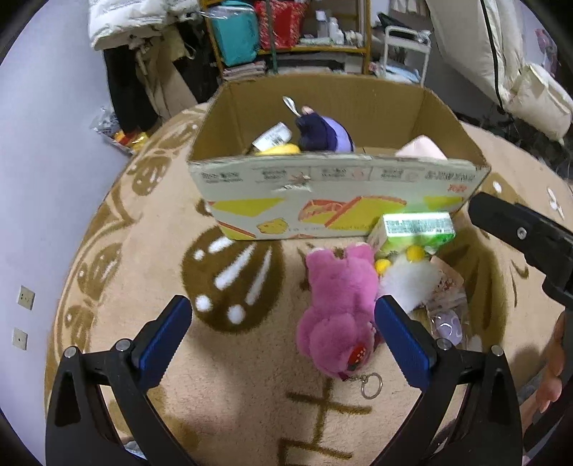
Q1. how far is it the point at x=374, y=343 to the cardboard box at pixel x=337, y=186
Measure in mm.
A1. Somewhere around 126 millimeters.

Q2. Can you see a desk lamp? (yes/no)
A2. no

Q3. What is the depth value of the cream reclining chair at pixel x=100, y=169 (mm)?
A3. I can't find the cream reclining chair in this picture.

